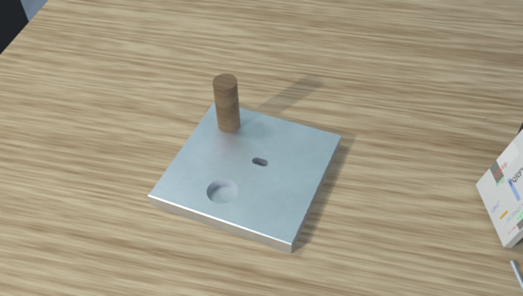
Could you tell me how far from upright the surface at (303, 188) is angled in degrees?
90
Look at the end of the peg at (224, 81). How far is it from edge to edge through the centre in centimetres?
2.2
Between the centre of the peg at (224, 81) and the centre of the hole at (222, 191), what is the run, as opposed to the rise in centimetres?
8.1
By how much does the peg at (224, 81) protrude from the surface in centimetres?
5.4
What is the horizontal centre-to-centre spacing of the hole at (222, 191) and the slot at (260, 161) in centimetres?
4.6
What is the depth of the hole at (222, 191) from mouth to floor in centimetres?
0.9
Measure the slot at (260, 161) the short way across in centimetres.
0.8
